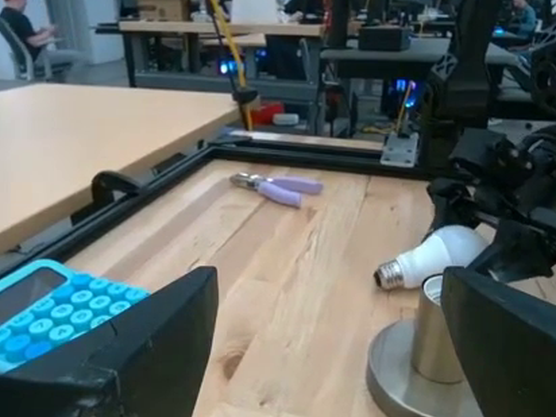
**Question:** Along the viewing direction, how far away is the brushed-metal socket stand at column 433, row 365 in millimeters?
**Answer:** 285mm

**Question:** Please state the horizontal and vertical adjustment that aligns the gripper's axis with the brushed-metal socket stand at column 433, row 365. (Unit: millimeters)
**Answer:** Right: 80mm; down: 136mm

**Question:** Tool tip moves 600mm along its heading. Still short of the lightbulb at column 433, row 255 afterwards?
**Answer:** No

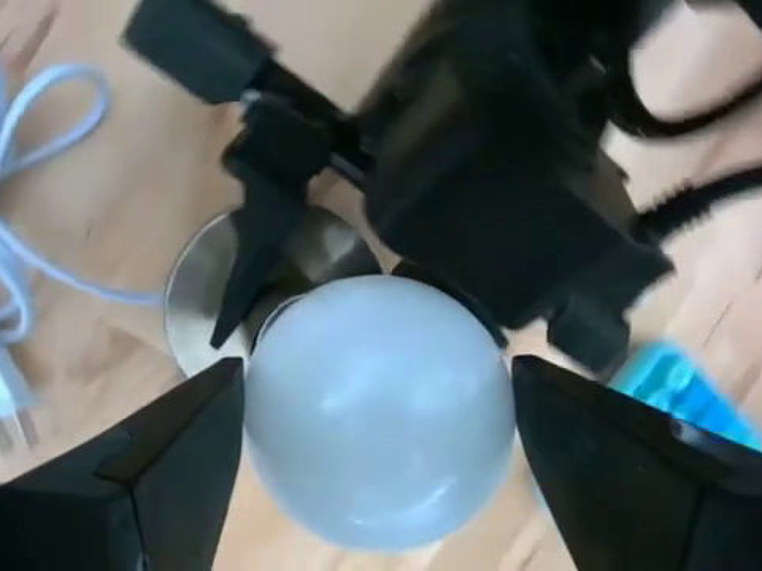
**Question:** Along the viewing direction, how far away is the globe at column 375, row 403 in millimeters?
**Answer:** 92mm

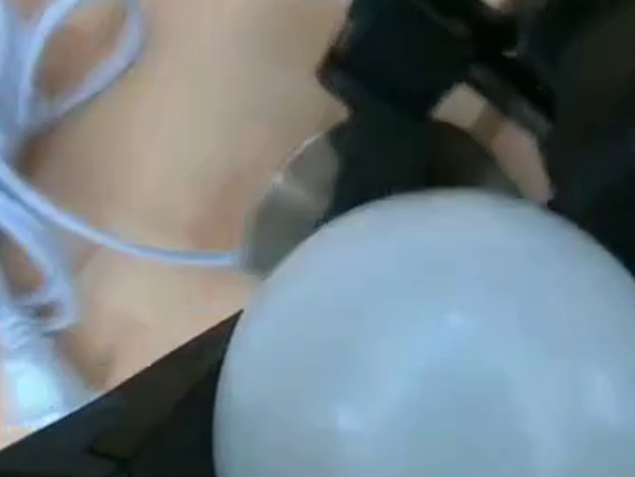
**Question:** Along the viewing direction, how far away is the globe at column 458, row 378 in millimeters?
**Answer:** 65mm

